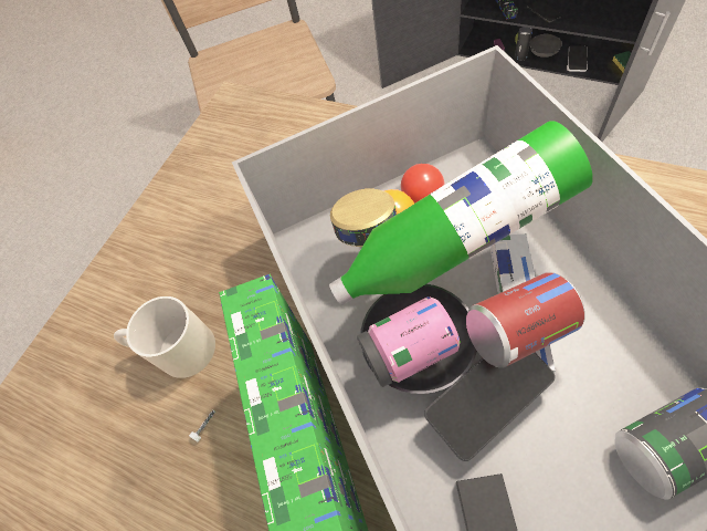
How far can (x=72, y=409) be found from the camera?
26.43 inches

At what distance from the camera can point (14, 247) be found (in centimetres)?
198.5

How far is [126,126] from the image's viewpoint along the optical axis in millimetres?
2266

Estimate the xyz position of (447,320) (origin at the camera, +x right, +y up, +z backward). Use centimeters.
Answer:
(10.5, -6.1, -53.4)

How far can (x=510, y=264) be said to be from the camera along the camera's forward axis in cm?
64.1

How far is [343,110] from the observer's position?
0.894m

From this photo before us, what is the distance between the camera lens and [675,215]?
19.77 inches

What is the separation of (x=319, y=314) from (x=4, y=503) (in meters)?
0.469

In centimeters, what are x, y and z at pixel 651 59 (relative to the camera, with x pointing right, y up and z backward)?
(104.8, 72.5, -169.7)

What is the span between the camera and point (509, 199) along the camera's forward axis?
20.26 inches

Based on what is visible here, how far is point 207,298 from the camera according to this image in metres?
0.732

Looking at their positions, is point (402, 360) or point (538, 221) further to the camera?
point (538, 221)

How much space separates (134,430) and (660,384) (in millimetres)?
669

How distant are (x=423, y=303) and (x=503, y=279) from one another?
0.142 metres

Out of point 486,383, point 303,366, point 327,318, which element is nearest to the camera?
point 303,366

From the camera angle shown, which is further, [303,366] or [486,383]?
[486,383]

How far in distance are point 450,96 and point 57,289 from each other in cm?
174.5

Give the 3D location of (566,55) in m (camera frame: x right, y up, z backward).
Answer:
(0.918, 0.903, -2.081)

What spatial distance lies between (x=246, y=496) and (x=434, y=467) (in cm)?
22.9

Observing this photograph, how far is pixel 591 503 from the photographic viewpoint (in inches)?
20.78

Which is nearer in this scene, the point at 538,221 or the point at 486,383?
the point at 486,383

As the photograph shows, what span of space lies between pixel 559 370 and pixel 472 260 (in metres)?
0.188

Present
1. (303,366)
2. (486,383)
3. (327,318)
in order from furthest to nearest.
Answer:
(327,318), (486,383), (303,366)
